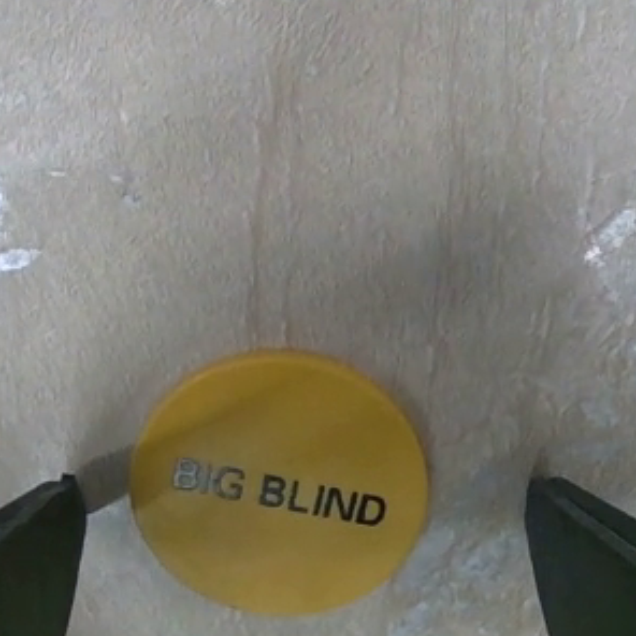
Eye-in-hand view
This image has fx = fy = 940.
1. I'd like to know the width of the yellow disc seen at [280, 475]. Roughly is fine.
Around 5cm, I'd say.
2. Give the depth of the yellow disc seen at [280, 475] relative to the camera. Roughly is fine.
Maybe 15cm.
